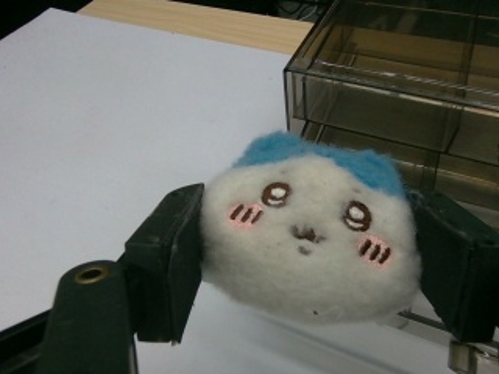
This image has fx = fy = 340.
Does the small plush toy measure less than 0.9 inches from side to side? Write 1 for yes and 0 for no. 0
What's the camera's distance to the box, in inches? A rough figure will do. About 6 inches.
